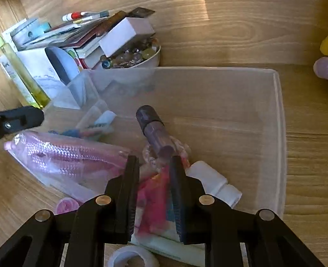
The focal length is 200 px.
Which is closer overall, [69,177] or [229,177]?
[69,177]

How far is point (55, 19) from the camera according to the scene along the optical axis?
1.188 ft

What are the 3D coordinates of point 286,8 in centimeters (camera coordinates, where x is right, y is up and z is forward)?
(19.3, 18.3, 21.5)

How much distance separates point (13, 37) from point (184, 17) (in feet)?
1.17

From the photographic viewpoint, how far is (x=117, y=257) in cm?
13.2

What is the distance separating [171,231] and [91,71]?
23.0cm

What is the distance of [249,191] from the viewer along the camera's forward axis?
0.17 metres

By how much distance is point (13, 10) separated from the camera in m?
0.32

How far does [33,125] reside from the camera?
0.507 feet

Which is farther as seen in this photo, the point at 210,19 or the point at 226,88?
the point at 210,19

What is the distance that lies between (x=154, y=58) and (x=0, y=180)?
0.35 m

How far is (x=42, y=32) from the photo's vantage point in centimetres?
35.7

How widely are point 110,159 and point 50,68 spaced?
21.7 cm

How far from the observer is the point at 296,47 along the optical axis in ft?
0.83

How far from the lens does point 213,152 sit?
212 mm

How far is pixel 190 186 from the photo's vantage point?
0.300ft

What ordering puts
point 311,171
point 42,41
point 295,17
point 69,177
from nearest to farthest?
point 69,177, point 311,171, point 295,17, point 42,41

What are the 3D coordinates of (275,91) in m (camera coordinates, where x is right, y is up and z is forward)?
(0.096, 0.033, 0.147)

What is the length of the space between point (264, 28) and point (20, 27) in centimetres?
50.0

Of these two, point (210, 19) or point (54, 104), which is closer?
point (54, 104)

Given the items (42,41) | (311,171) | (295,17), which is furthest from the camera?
(42,41)

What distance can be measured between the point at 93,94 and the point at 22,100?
205 millimetres

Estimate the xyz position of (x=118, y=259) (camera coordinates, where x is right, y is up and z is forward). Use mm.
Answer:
(-34, -102, 133)
